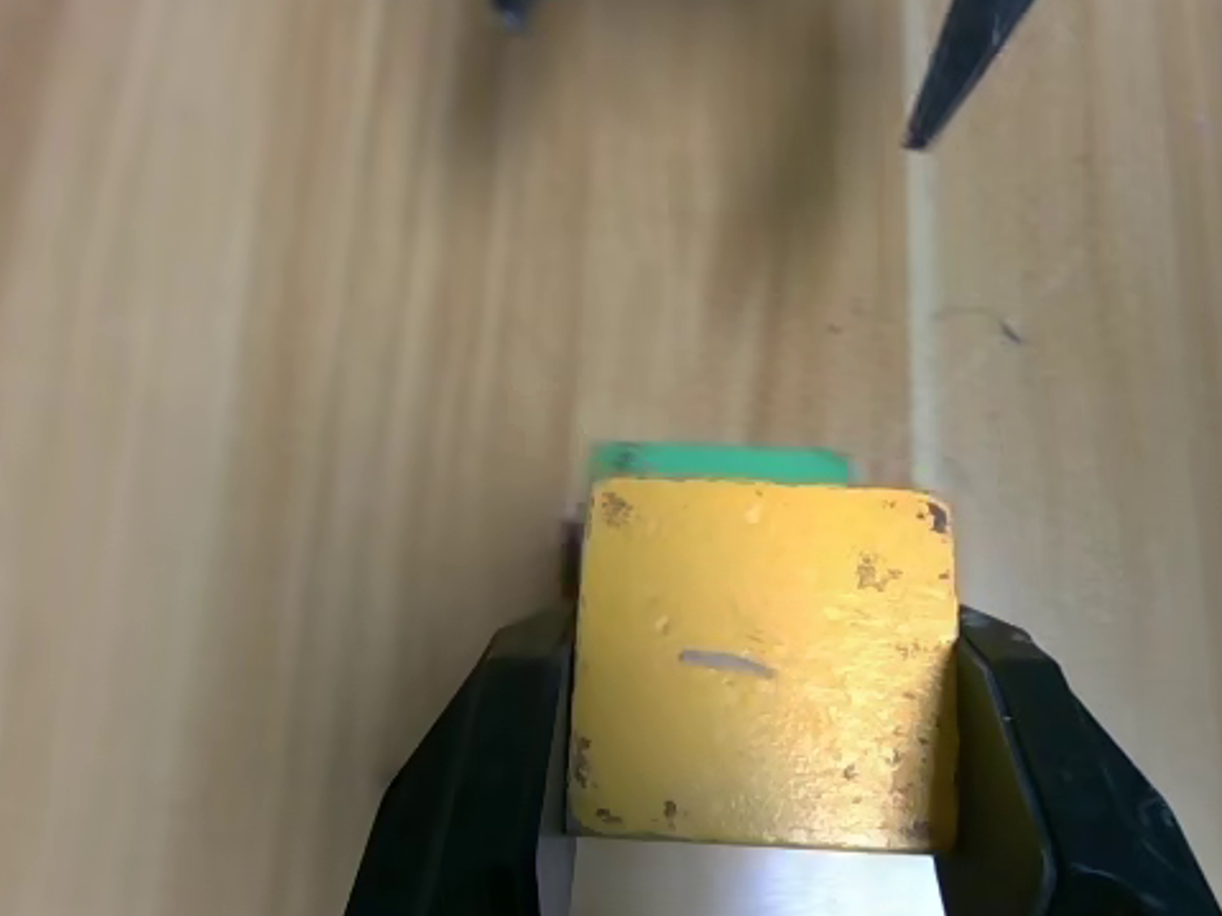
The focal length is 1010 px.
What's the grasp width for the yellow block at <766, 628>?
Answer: Around 4 centimeters
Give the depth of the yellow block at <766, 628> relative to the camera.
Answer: Around 11 centimeters
